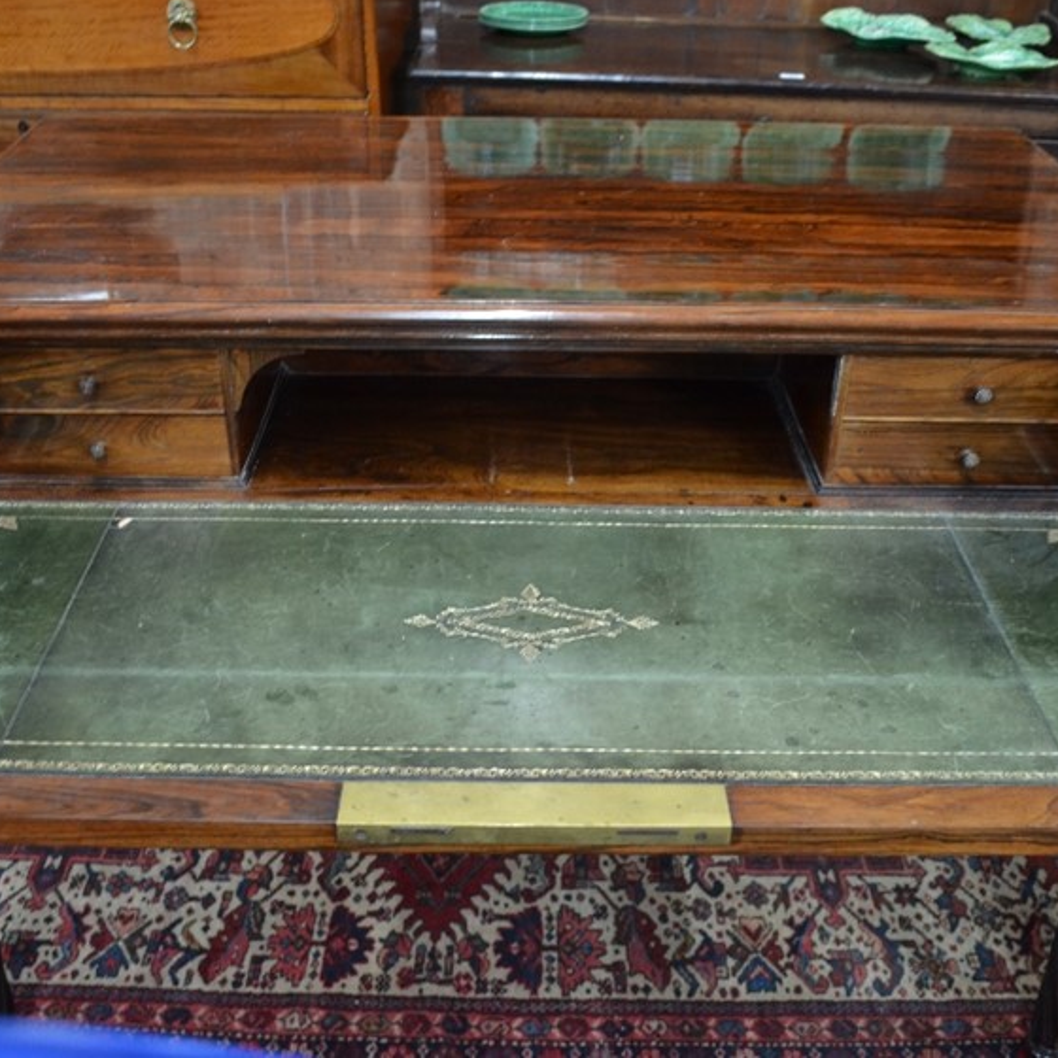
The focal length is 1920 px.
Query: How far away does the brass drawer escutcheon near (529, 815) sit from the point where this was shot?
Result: 1.35 metres.
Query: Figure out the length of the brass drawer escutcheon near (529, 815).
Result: 0.27 metres.
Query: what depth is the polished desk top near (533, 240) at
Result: 1.70 metres.
